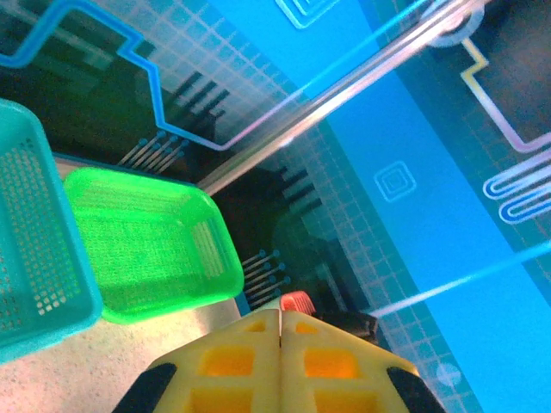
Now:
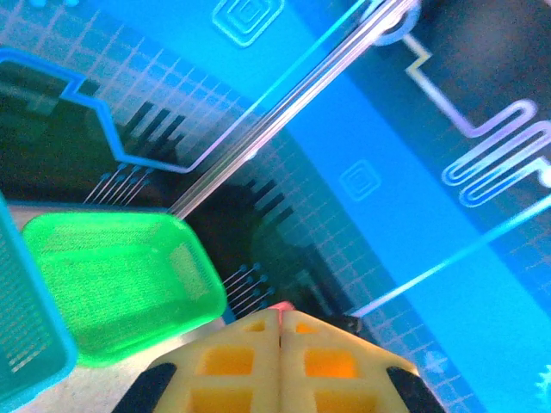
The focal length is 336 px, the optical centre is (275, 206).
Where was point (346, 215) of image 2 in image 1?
[375, 214]
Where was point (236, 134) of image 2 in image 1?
[275, 119]
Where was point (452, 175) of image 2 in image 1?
[493, 188]
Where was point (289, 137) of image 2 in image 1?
[328, 129]
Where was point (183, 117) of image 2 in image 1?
[228, 93]
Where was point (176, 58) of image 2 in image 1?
[232, 30]
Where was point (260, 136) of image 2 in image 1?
[298, 124]
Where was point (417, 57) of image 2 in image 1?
[474, 63]
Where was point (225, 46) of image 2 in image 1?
[282, 25]
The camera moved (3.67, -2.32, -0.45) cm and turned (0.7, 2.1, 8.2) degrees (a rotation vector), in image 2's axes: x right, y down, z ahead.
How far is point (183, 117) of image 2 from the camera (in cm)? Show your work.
Match in image 1: (228, 93)
Lens distortion: small
With the camera's turn undone = (228, 93) rotated by (-0.7, -2.1, -8.2) degrees = (200, 106)
Parallax in x = 200 − 183 = 17 px
Pixels from centre = 200 − 275 = -75 px
Depth = (focal length × move right − pixels from centre × move ahead) ÷ parallax = (336 × 3.67 − (-75) × (-0.45)) ÷ 17 = (1233.12 − 33.75) ÷ 17 = 1199.37 ÷ 17 = 70.6 cm
